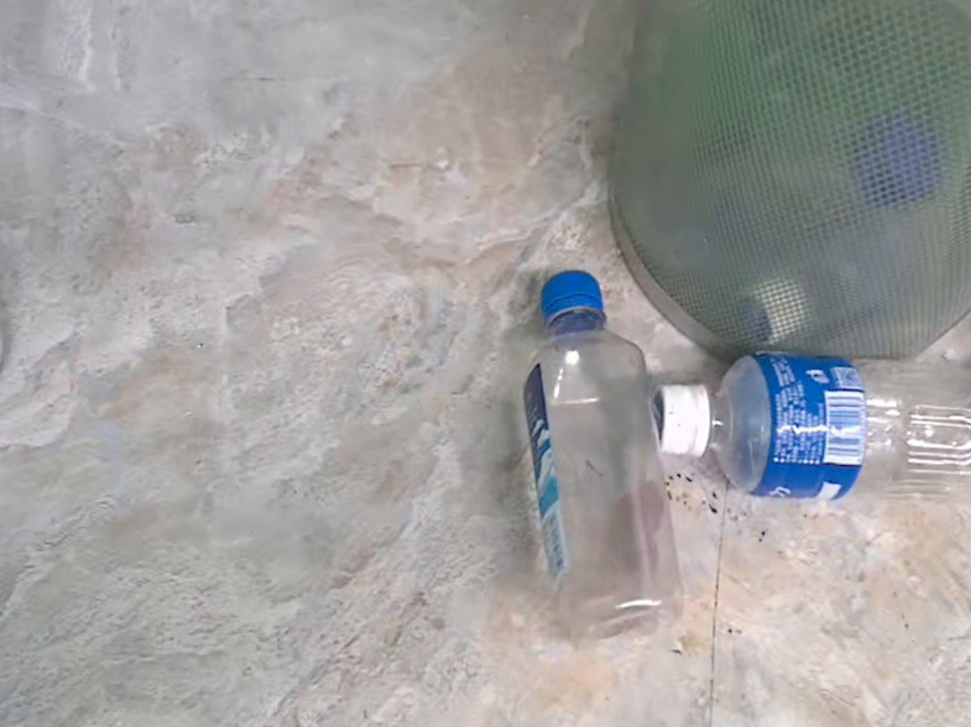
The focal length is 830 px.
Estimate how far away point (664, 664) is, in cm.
36.6
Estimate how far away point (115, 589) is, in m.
0.348
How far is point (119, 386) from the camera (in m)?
0.389
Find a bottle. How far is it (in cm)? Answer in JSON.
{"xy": [603, 507], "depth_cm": 33.8}
